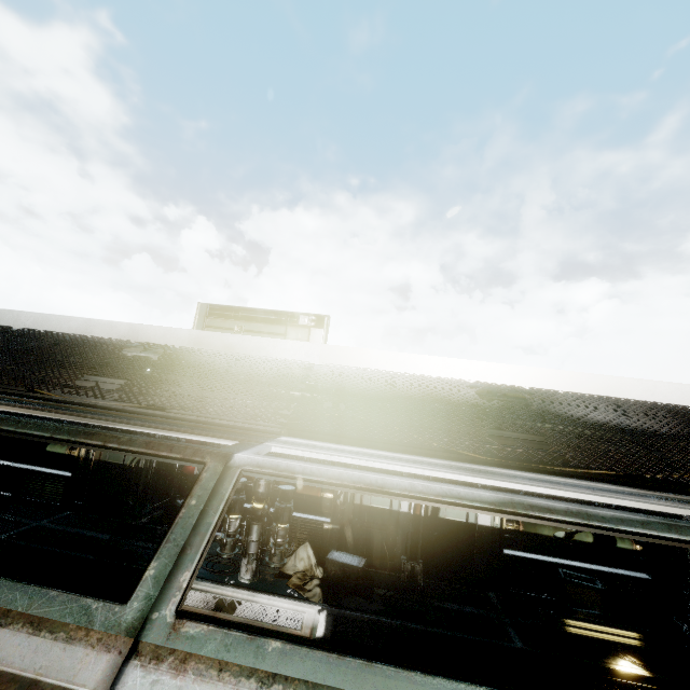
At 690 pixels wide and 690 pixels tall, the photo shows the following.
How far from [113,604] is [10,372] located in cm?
308

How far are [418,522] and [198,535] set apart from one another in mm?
7843

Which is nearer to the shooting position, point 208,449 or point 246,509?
point 208,449

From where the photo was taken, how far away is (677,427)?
2.85m

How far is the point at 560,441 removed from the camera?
8.84 ft

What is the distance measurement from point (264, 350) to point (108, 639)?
2856mm

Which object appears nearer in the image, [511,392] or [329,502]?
[511,392]

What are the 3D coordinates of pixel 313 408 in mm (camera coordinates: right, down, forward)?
(-268, 532, 2908)

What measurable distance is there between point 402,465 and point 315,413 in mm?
994

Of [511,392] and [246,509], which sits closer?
[511,392]

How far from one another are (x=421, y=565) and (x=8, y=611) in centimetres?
836

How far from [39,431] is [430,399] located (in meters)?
2.70

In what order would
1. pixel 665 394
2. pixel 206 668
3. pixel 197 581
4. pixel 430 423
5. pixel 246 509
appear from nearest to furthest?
pixel 206 668, pixel 430 423, pixel 665 394, pixel 197 581, pixel 246 509

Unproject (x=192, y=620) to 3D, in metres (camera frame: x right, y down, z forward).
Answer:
(-0.54, 0.97, 1.22)

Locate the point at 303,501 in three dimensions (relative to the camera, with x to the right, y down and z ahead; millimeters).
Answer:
(-1053, 3979, 8750)

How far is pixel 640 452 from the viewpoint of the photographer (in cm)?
262

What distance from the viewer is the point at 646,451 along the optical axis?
2.60m

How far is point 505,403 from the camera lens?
3.15 metres

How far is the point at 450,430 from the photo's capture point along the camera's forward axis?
276 cm

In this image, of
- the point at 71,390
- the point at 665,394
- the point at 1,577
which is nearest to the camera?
the point at 1,577

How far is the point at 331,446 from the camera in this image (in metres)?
2.42

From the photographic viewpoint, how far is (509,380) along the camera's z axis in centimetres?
353

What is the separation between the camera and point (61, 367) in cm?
332
